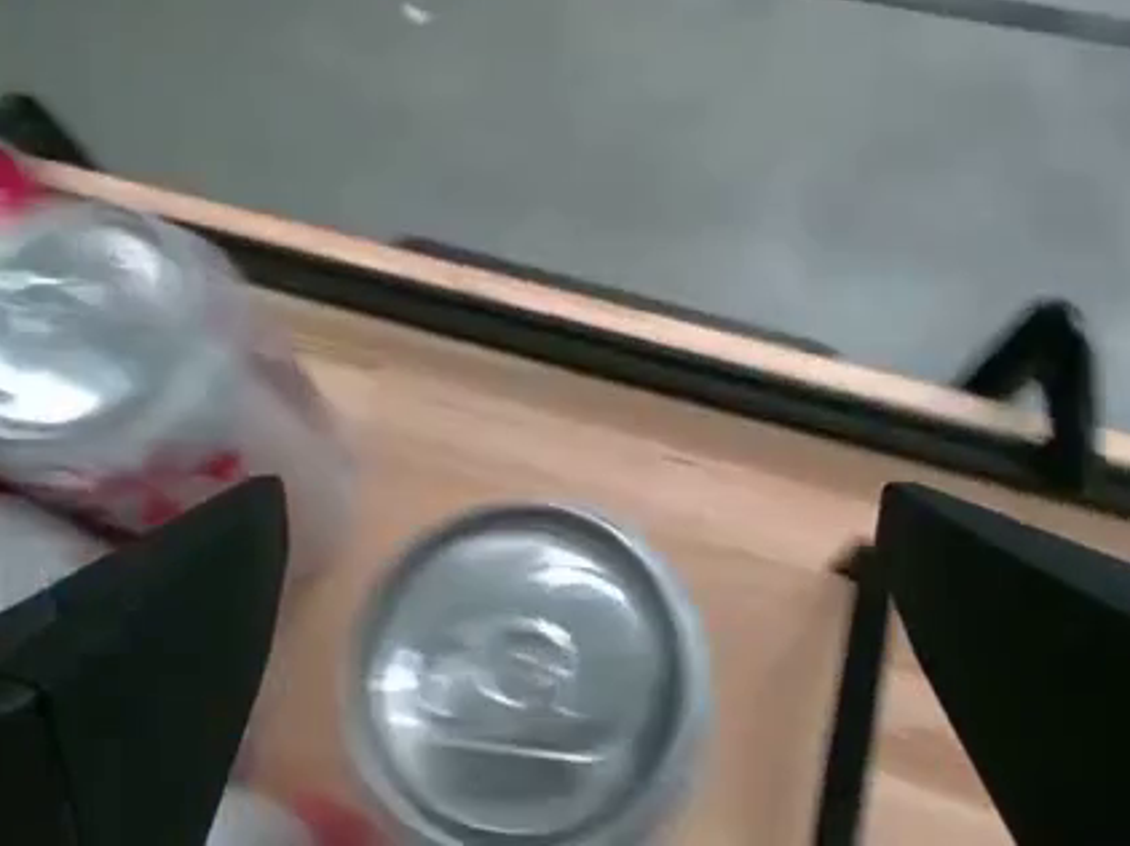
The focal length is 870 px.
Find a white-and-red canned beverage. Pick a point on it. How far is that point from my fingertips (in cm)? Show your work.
Where the fingertips would meet: pixel (605, 515), depth ≈ 10.9 cm
White-and-red canned beverage: pixel (111, 381), depth ≈ 16.4 cm
Ahead = object depth - fingertip depth = 16.4 - 10.9 = 5.5 cm
Right of the fingertips ≈ -8.8 cm
Down from the fingertips ≈ -1.6 cm
Straight-line distance = √(ahead² + right² + down²) = √(5.5² + (-8.8)² + (-1.6)²) = 10.5 cm
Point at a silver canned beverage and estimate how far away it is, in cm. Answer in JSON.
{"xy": [526, 686], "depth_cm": 13.7}
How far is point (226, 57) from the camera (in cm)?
171.0
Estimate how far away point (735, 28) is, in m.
1.655
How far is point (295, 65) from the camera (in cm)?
168.8
